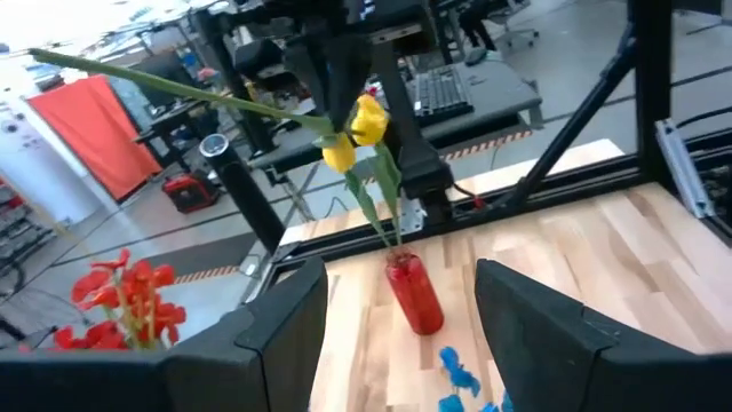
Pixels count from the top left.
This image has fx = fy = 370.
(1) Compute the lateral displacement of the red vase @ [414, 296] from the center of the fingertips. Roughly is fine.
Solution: The left/right displacement of the red vase @ [414, 296] relative to the tool tip is 5 centimetres to the right.
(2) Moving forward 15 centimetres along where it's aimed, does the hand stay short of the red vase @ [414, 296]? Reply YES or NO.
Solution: YES.
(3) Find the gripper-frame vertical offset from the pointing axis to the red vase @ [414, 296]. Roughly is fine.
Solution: In gripper coordinates, the vertical correction needed to align with the red vase @ [414, 296] is 22 centimetres down.
